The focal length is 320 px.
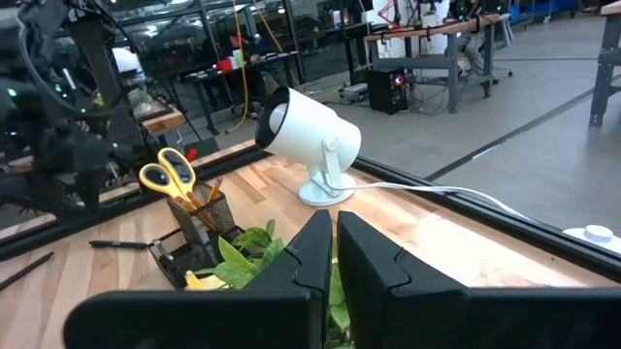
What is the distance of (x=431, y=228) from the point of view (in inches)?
16.90

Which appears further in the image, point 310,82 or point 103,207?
point 310,82

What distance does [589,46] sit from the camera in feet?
13.12

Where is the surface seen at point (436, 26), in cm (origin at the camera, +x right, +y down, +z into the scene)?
(124.6, -142.0, 308.4)

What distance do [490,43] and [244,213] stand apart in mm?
3588

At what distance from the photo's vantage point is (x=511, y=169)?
206.6 cm

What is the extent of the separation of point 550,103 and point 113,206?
11.629 ft

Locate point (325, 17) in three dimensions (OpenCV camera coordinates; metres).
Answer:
(0.236, -2.215, 4.553)

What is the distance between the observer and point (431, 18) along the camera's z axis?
3.21 m

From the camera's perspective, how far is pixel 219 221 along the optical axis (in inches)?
17.67

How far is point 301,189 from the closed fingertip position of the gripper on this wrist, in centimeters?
47.7

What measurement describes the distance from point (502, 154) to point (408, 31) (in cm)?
159.4

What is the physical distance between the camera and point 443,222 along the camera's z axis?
1.423 feet

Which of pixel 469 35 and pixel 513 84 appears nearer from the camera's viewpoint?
pixel 469 35

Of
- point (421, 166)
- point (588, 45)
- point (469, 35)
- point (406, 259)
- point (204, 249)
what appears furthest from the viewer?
point (588, 45)

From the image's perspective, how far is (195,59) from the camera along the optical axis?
4229 millimetres

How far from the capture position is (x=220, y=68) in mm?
3789

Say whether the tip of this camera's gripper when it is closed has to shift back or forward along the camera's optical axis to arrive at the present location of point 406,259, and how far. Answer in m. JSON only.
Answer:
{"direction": "back", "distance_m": 0.038}

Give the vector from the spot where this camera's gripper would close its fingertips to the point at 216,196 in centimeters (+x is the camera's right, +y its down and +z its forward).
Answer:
(-13.9, 1.7, 33.3)

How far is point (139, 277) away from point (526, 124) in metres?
3.03

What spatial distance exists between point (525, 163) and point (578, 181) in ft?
1.07

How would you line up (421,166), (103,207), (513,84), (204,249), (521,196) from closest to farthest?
(204,249)
(103,207)
(521,196)
(421,166)
(513,84)

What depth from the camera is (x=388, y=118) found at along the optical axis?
3.43 m

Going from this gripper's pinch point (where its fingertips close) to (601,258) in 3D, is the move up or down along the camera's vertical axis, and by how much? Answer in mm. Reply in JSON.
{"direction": "down", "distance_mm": 69}

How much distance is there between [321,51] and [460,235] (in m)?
4.88

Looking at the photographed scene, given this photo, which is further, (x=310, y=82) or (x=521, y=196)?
(x=310, y=82)

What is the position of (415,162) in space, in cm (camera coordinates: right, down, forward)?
(81.2, -6.7, 241.1)
